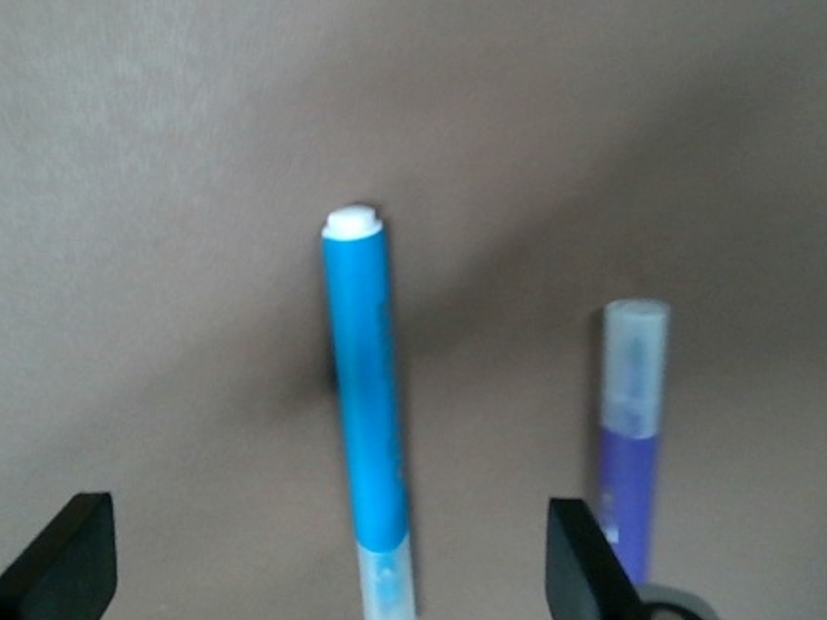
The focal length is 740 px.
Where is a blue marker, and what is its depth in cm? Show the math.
Position in the image: (355, 242)
Endpoints: (344, 432), (399, 427)
Apparent size = √((399 − 344)² + (432 − 427)²) = 55 px
Actual size ≈ 1.5 cm
Distance = focal length × actual size ÷ apparent size = 740 × 1.5 ÷ 55 = 20.2 cm
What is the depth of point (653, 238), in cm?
19.9
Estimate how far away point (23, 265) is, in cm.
20.3
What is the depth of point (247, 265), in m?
0.202
